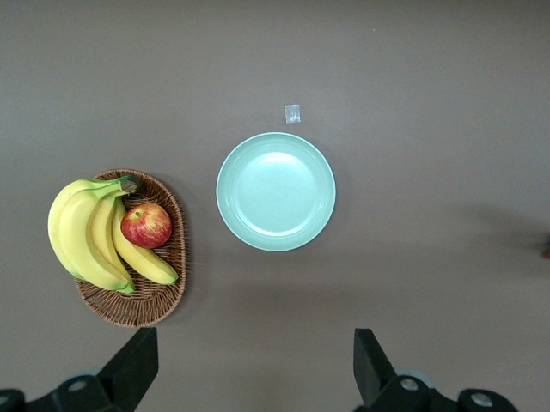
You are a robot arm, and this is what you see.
<question>From where this photo was taken, how far away is the small pale scrap near [293, 113]?
[1] 55.9 centimetres [2] 82.5 centimetres</question>
<answer>[1] 55.9 centimetres</answer>
<question>I'd like the distance from the camera to point [341, 63].
[1] 22.3 centimetres [2] 34.9 centimetres [3] 54.5 centimetres</question>
<answer>[3] 54.5 centimetres</answer>
<question>More than 30 centimetres between the camera and point [61, 281]?
[1] Yes [2] No</question>
<answer>[1] Yes</answer>
<question>camera to point [333, 130] distance pls
[1] 55.6 centimetres [2] 34.5 centimetres</question>
<answer>[1] 55.6 centimetres</answer>
<question>Tell me how far into the scene point [80, 242] sits, measured from the camera.
[1] 23.6 centimetres [2] 105.2 centimetres [3] 49.9 centimetres [4] 222.0 centimetres</question>
<answer>[3] 49.9 centimetres</answer>
<question>Could you estimate how far point [308, 321] is from the camera?
[1] 118.0 centimetres [2] 59.1 centimetres [3] 235.8 centimetres [4] 471.1 centimetres</question>
<answer>[2] 59.1 centimetres</answer>
